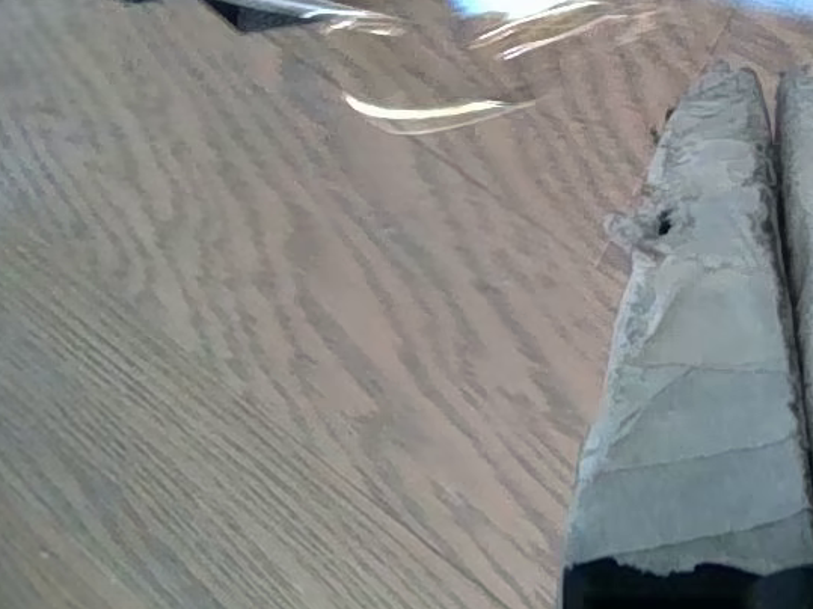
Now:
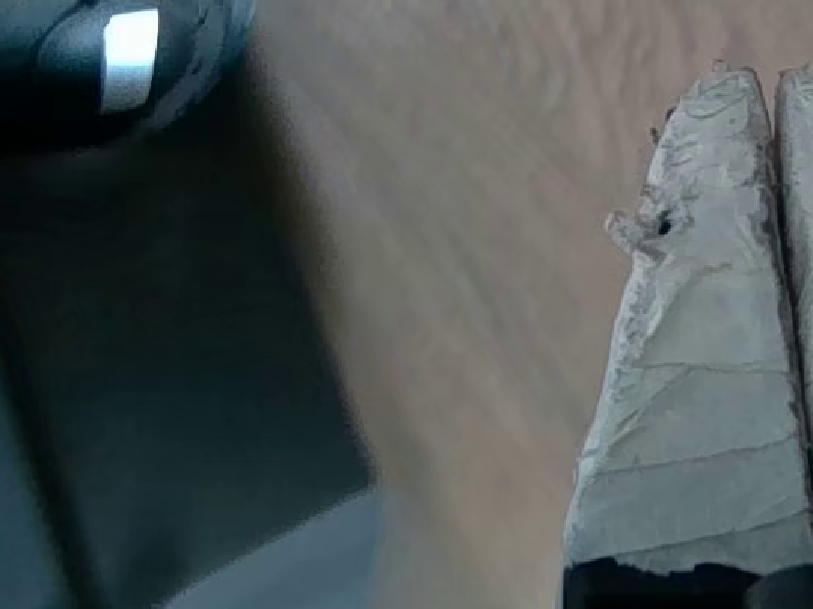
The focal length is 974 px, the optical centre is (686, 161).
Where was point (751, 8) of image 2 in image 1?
[307, 192]
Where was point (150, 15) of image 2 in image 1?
out of view
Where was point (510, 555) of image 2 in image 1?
out of view
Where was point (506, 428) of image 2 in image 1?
out of view
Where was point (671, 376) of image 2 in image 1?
on the gripper
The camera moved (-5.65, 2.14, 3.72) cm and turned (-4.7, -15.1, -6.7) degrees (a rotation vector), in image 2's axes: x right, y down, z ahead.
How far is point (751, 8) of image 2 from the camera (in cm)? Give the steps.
Match in image 1: (307, 192)
Lens distortion: small
Without the rotation = (307, 192) rotated by (4.7, 15.1, 6.7) degrees = (584, 85)
Disparity in x = 584 - 751 = -167 px
Pixels from centre = 584 - 686 = -102 px
Depth = (focal length · move right - pixels from centre · move ahead) / disparity = (974 · (-5.65) - (-102) · 3.72) / (-167) = (-5503.1 - (-379.44)) / (-167) = -5123.66 / (-167) = 30.7 cm
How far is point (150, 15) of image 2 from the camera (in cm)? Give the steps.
Match in image 1: out of view, so can't triangulate
Estimated depth ≈ 41.0 cm
